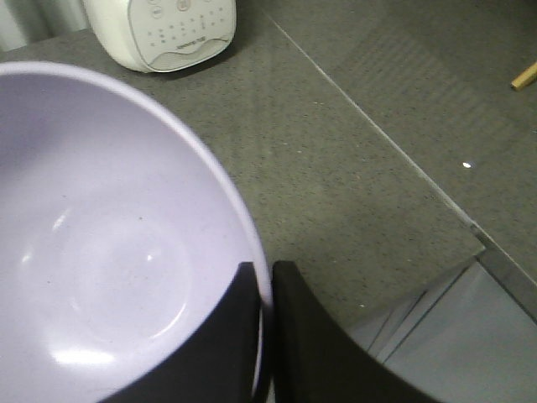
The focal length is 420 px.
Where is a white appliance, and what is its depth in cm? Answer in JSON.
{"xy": [149, 35], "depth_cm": 56.4}
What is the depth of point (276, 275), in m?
0.11
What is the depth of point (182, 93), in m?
0.63
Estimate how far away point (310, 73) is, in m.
0.66
